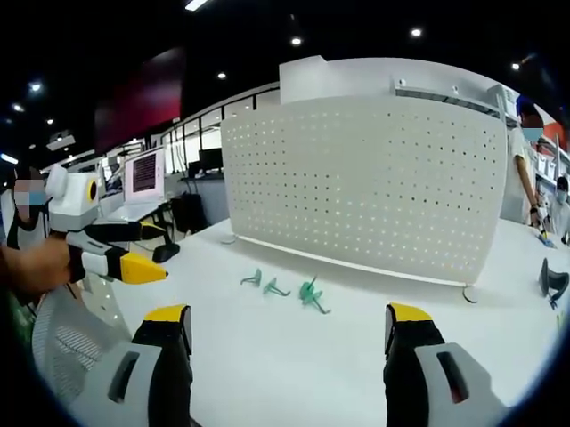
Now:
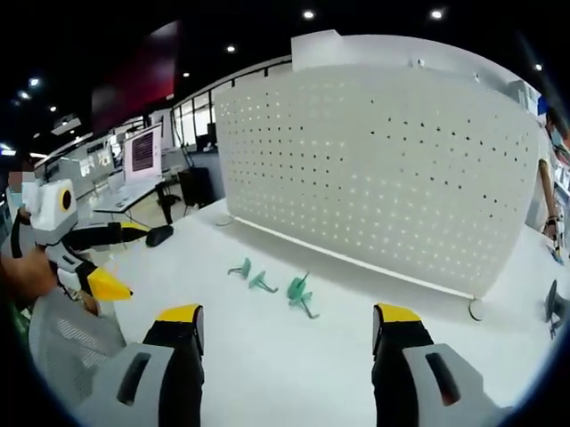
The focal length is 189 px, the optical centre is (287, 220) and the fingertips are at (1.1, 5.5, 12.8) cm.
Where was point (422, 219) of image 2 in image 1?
[411, 221]
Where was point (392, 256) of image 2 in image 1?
[387, 257]
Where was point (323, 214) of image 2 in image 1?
[324, 226]
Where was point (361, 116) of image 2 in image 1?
[356, 139]
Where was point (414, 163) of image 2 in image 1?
[404, 175]
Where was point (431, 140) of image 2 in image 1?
[417, 154]
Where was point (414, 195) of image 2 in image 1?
[403, 201]
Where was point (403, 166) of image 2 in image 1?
[394, 179]
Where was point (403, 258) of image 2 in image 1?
[398, 257]
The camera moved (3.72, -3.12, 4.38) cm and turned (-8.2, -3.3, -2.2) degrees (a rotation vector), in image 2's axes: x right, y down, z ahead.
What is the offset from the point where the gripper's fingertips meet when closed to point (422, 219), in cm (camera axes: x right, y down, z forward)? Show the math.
Same point in image 1: (411, 221)
Lens distortion: too large to triangulate
Depth by eye ≈ 25.1 cm
Right of the camera ≈ 22.0 cm
Down from the camera ≈ -0.1 cm
Offset = (right, down, depth) - fingertips = (22.0, -0.1, 25.1) - (1.1, 5.5, 12.8) = (20.9, -5.6, 12.3) cm
Would the fingertips close on that exact spot? no
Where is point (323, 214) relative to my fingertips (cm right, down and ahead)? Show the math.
Same point in image 1: (324, 226)
Lens distortion: small
Without the rotation = (324, 226) rotated by (8.2, 3.3, 2.2) degrees = (336, 200)
Disparity in y = 200 - 214 = -14 px
Pixels from centre = 200 - 220 = -20 px
Depth = (focal length * move down - pixels from centre * move ahead) / disparity = (189 * (-3.12) - (-20) * 4.38) / (-14) = (-589.68 - (-87.6)) / (-14) = -502.08 / (-14) = 35.9 cm
Right of the camera ≈ 6.9 cm
Down from the camera ≈ -1.0 cm
Offset = (right, down, depth) - fingertips = (6.9, -1.0, 35.9) - (1.1, 5.5, 12.8) = (5.8, -6.5, 23.1) cm
Would the fingertips close on that exact spot? no
